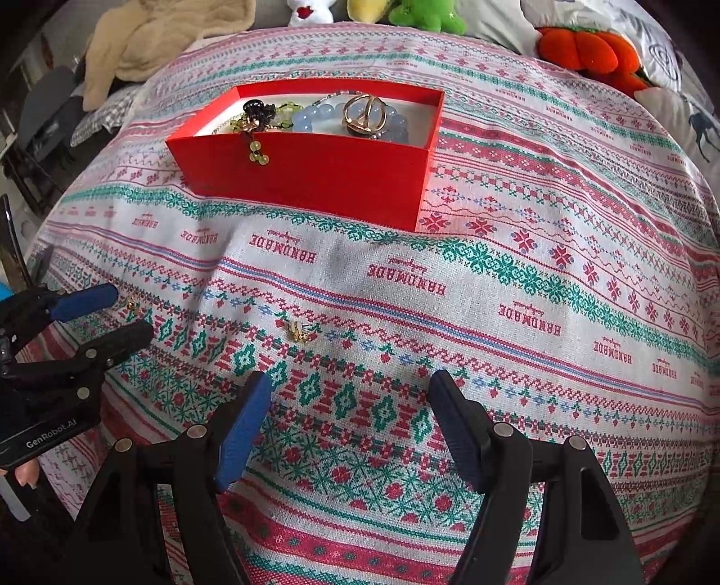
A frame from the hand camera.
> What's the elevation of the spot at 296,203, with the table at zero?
0 mm
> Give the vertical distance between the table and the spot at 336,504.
18 mm
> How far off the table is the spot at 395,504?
16 mm
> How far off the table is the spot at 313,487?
17 mm
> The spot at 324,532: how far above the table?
18 mm
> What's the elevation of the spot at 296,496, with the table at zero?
18 mm
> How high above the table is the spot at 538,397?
0 mm
